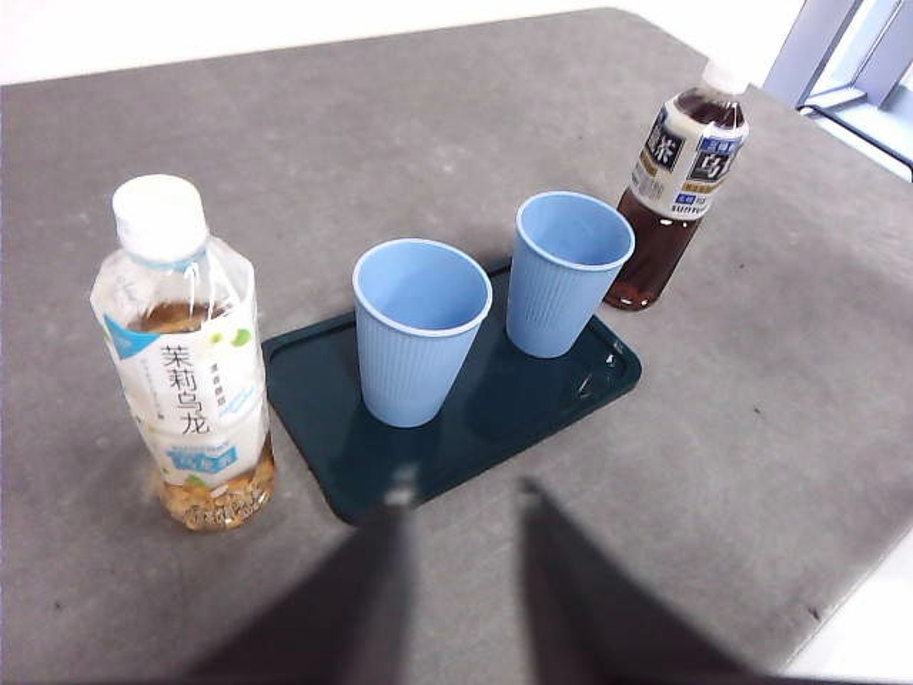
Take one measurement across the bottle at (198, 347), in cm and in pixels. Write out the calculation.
Physical span ~ 5.9 cm
Edge pixels: (119, 376), (255, 327)
Apparent span = sqrt((255 - 119)**2 + (376 - 327)**2) = 145 px
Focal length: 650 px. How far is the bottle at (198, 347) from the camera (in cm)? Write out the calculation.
Depth = focal length * physical span / apparent span = 650 * 5.9 / 145 = 26.4 cm
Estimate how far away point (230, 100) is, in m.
0.67
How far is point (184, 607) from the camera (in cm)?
34.7
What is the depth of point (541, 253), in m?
0.43
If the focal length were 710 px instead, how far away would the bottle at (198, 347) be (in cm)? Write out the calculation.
Depth = focal length * physical span / apparent span = 710 * 5.9 / 145 = 28.9 cm
